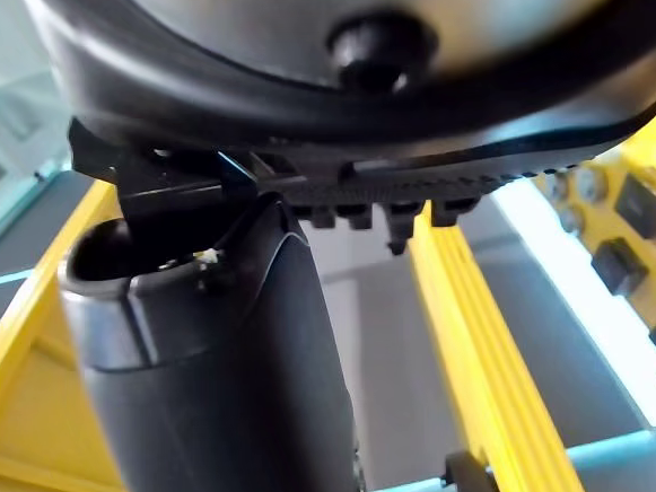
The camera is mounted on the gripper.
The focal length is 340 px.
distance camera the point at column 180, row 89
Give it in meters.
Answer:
around 0.059 meters
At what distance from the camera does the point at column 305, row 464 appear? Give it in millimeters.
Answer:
around 72 millimeters
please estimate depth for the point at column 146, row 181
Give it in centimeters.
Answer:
around 7.4 centimeters
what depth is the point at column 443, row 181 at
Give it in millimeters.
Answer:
around 80 millimeters
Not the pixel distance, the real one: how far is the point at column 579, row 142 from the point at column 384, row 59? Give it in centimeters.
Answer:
around 4.6 centimeters
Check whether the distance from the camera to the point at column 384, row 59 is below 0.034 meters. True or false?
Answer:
false
